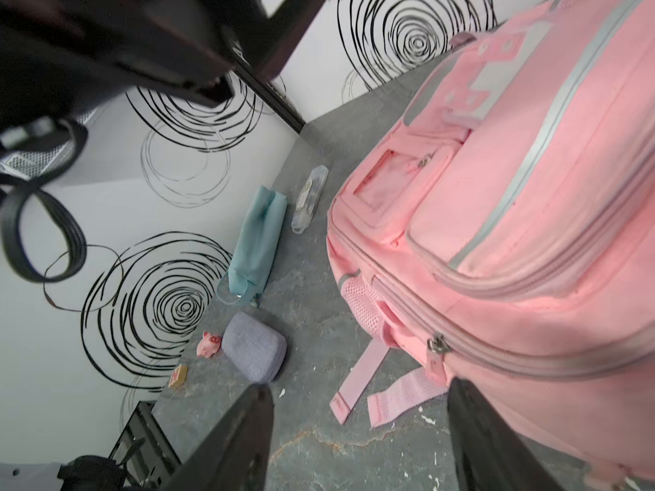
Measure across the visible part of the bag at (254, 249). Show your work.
Real span ≈ 6.8 cm
Edge pixels: (237, 242), (273, 257)
Apparent span = √((273 − 237)² + (257 − 242)²) = 39 px
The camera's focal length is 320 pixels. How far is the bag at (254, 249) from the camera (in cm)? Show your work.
Distance from the camera = focal length × real span ÷ apparent span = 320 × 6.8 ÷ 39 = 55.8 cm
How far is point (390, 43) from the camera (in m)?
0.657
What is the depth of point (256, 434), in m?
0.080
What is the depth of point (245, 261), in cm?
52.7
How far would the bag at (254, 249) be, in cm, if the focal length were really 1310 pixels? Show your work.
Distance from the camera = focal length × real span ÷ apparent span = 1310 × 6.8 ÷ 39 = 228.4 cm
